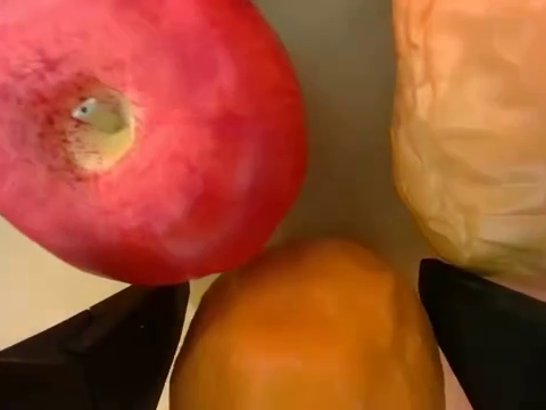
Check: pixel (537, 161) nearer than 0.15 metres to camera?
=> Yes
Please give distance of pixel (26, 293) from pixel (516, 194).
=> Approximately 0.173 metres
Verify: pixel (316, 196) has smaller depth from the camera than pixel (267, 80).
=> No
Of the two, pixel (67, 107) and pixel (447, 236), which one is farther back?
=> Pixel (447, 236)
